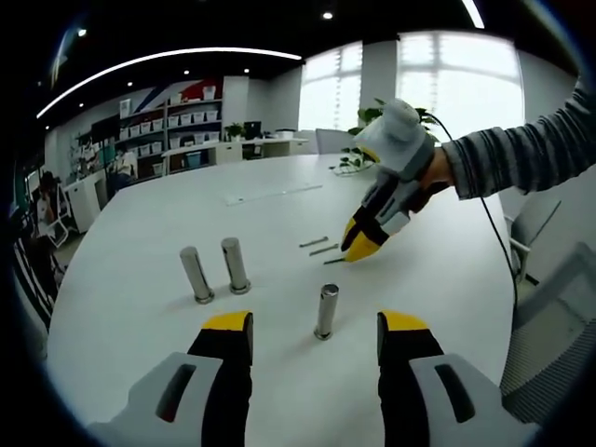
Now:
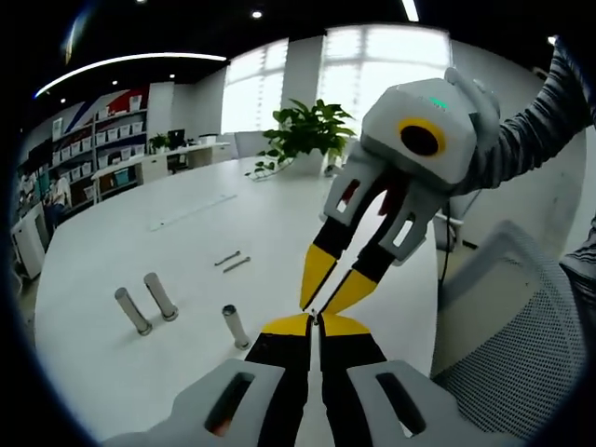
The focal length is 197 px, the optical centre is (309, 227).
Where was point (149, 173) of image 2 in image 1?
[223, 158]
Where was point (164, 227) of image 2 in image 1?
[242, 204]
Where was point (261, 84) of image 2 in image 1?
[338, 85]
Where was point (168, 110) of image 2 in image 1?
[243, 102]
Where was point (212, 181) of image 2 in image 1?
[295, 169]
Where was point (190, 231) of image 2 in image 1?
[272, 211]
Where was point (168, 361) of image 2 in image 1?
hidden
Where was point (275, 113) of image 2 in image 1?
[360, 111]
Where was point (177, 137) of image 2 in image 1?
[253, 128]
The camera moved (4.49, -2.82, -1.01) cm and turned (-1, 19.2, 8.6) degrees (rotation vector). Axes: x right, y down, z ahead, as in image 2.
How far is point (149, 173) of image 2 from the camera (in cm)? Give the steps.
Match in image 1: (223, 158)
Lens distortion: too large to triangulate
Depth ≈ 191.3 cm
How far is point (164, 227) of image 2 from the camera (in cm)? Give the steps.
Match in image 1: (242, 204)
Lens distortion: too large to triangulate
Depth ≈ 38.1 cm
